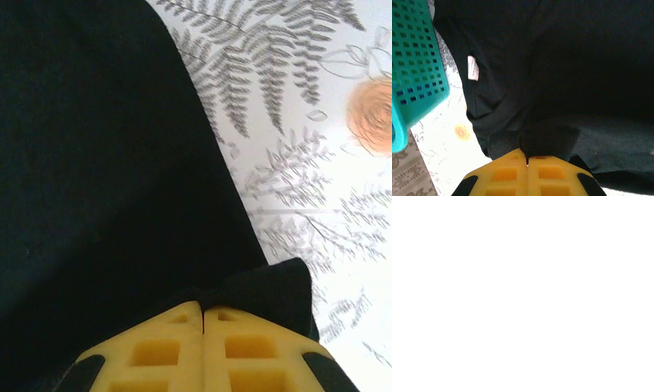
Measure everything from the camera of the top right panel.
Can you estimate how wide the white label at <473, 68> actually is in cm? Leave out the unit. 1.5
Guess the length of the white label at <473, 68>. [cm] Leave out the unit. 3.3
